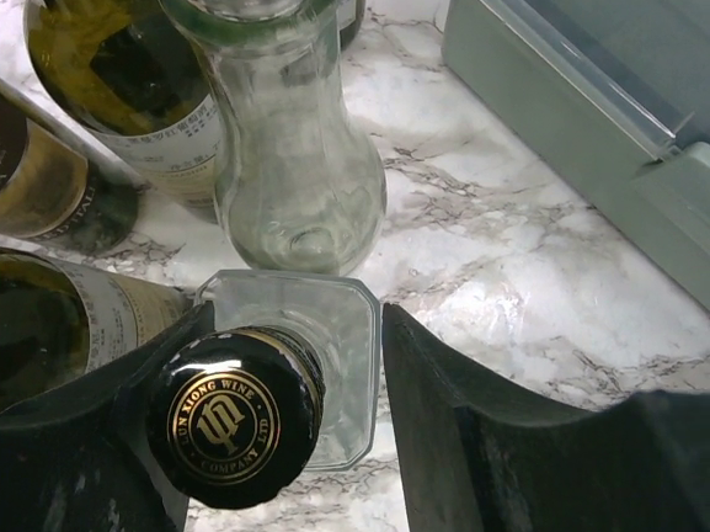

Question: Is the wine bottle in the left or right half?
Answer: Left.

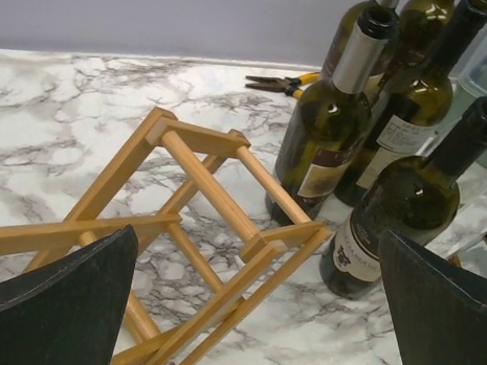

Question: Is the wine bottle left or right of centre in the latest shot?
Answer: Right.

